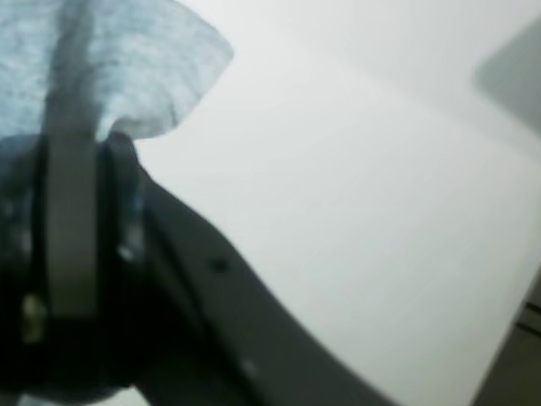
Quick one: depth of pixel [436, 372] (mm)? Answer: roughly 390 mm
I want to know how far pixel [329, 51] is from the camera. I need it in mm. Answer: roughly 223 mm
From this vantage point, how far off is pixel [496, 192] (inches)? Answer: roughly 13.5 in
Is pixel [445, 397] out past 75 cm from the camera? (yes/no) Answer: no
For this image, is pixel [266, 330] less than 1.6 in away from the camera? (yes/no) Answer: no
